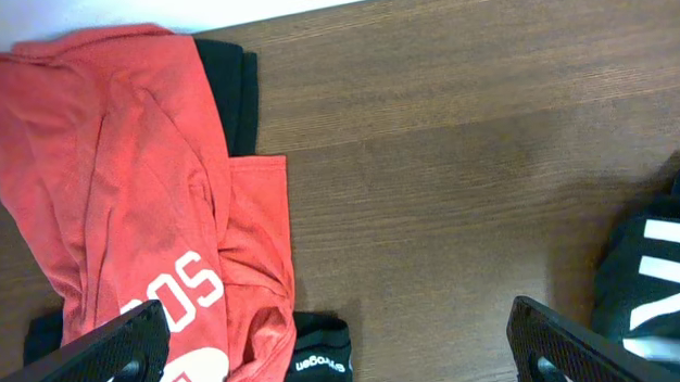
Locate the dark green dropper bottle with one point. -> Dark green dropper bottle not visible.
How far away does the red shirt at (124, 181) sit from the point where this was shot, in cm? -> 34.1 cm.
